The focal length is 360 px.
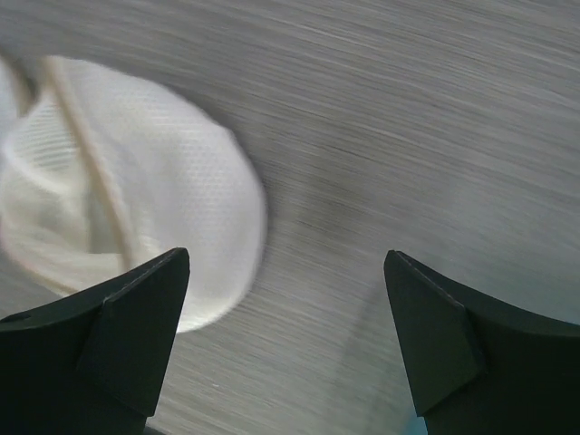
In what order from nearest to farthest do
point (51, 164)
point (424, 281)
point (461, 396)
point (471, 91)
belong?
point (461, 396) → point (424, 281) → point (471, 91) → point (51, 164)

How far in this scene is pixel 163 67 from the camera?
0.860 ft

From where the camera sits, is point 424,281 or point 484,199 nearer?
point 424,281

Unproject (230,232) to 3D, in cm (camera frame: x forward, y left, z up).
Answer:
(26.4, 4.5, -1.1)

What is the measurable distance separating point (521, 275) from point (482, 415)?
0.655 ft

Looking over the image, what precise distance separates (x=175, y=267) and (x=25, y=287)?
0.790 feet

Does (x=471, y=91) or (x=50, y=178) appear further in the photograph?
(x=50, y=178)

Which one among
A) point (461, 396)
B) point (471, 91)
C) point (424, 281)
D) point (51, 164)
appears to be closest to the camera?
point (461, 396)

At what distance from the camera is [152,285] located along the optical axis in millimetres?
112

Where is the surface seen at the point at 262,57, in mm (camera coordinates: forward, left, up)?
(252, 21, 114)

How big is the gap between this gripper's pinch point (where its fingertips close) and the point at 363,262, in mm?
118

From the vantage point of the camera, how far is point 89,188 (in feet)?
0.909

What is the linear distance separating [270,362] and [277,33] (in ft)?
0.788

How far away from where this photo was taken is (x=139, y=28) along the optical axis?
0.861ft

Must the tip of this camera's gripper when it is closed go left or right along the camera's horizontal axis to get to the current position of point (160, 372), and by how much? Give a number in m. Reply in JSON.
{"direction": "left", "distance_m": 0.042}

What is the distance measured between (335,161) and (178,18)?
0.512 ft

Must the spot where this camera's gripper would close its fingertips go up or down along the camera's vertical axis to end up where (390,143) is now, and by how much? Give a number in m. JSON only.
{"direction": "up", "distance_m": 0.069}

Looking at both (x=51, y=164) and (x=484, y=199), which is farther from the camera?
(x=51, y=164)

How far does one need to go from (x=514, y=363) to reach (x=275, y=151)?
0.695 feet

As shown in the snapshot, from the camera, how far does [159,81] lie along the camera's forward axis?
10.37 inches

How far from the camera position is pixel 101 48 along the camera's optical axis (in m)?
0.268

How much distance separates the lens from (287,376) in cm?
26.8

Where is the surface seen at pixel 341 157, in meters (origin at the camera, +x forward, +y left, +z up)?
(0.250, -0.035, 0.042)

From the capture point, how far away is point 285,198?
257mm

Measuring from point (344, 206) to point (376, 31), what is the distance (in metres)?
0.121

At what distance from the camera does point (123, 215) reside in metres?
0.275

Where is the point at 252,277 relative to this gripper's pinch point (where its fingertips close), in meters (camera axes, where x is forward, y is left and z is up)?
(0.116, 0.026, -0.027)
